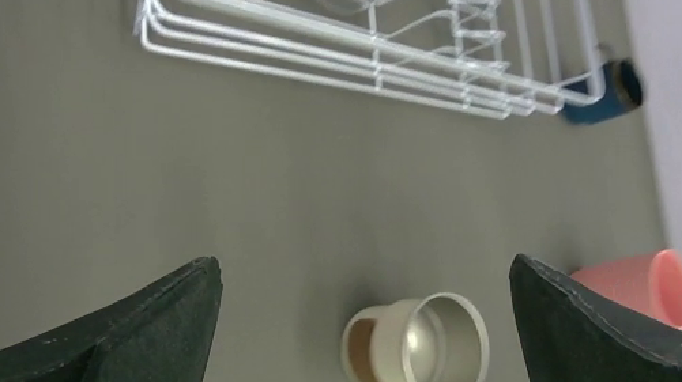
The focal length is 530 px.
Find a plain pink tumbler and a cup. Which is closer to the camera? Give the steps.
Plain pink tumbler: pixel (651, 284), depth ≈ 49.9 cm
Cup: pixel (433, 332), depth ≈ 40.5 cm
Compare the depths: 40.5 < 49.9
Closer to the camera: cup
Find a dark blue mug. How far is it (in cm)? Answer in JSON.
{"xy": [624, 94], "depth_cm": 59.6}
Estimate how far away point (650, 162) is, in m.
0.767
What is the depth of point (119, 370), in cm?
9.0
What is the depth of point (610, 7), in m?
0.804
